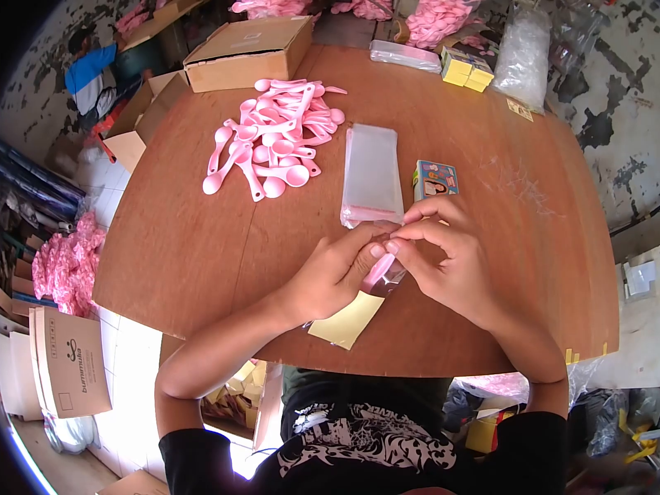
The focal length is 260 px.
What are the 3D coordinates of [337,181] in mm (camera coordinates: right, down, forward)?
(11, -104, 395)

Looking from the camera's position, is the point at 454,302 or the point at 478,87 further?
the point at 478,87

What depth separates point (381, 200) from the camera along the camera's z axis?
362 mm

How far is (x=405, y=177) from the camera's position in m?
0.399

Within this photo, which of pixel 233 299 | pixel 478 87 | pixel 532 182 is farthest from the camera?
pixel 478 87

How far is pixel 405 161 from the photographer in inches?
16.35

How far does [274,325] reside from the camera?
24.9 cm

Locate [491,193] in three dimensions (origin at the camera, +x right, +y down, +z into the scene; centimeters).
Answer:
(29.5, -10.3, 39.9)

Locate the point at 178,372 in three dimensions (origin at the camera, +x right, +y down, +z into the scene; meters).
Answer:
(-0.192, 0.150, 0.248)

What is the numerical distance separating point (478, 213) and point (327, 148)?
285 mm

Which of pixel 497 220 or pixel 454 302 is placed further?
pixel 497 220

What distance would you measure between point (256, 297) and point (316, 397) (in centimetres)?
25.8

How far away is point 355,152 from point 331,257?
0.734 feet

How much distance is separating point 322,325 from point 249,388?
74.8cm

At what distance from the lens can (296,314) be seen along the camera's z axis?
25.1 cm

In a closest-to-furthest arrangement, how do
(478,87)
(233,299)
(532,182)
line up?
(233,299) → (532,182) → (478,87)

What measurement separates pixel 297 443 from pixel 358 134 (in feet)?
1.744

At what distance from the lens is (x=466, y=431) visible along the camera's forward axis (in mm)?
942

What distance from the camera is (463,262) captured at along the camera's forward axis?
0.198m

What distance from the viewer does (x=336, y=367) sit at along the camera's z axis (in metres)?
0.303

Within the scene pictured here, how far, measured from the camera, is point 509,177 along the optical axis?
0.418 m

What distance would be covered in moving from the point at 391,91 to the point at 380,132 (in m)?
0.192

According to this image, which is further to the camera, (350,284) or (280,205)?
(280,205)
